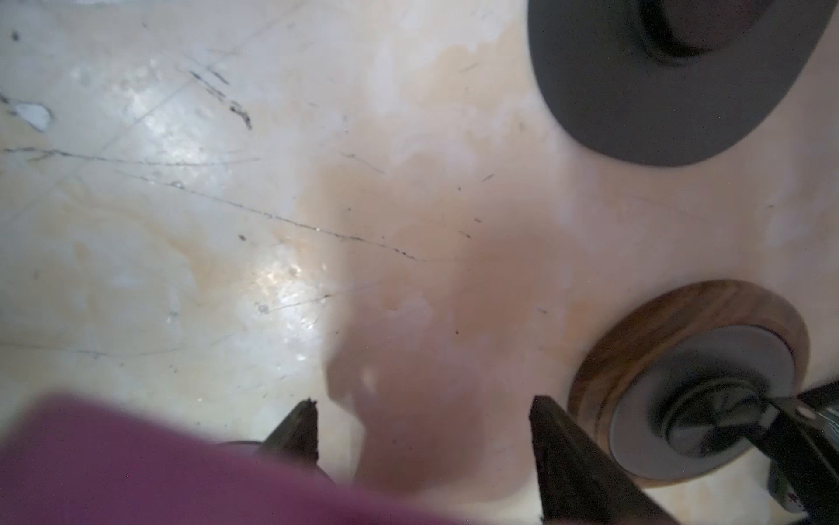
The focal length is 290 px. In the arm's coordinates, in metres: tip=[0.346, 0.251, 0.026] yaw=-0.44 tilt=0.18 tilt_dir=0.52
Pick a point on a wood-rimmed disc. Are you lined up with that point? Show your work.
Wood-rimmed disc: pixel (594, 377)
Going straight down, the gripper lands at: (417, 389)
Gap right in the image ≈ 0.064 m
Gap up in the image ≈ 0.005 m
Image right, in the arm's axes = (cos(yaw), sin(yaw)) = (cos(-0.44), sin(-0.44)) = (0.905, -0.426)
Image up, in the arm's axes = (-sin(yaw), cos(yaw)) = (0.426, 0.905)
Move = gap right × image right + gap up × image up = 0.064 × (0.905, -0.426) + 0.005 × (0.426, 0.905) = (0.060, -0.023) m
New position = tip + move = (0.346, 0.251) + (0.060, -0.023) = (0.406, 0.228) m
Length of the move = √(0.060² + (-0.023)²) = 0.064 m
Lined up (within 0.02 m)? 0.064 ≥ 0.02, so no
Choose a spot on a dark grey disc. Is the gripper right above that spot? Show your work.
Dark grey disc: pixel (636, 99)
Going straight down, the gripper lands at: (417, 389)
Gap right in the image ≈ 0.061 m
Gap up in the image ≈ 0.089 m
Image right, in the arm's axes = (cos(yaw), sin(yaw)) = (cos(-0.44), sin(-0.44)) = (0.905, -0.426)
Image up, in the arm's axes = (-sin(yaw), cos(yaw)) = (0.426, 0.905)
Move = gap right × image right + gap up × image up = 0.061 × (0.905, -0.426) + 0.089 × (0.426, 0.905) = (0.093, 0.055) m
New position = tip + move = (0.346, 0.251) + (0.093, 0.055) = (0.439, 0.306) m
Length of the move = √(0.093² + 0.055²) = 0.108 m
Lined up (within 0.02 m)? 0.108 ≥ 0.02, so no
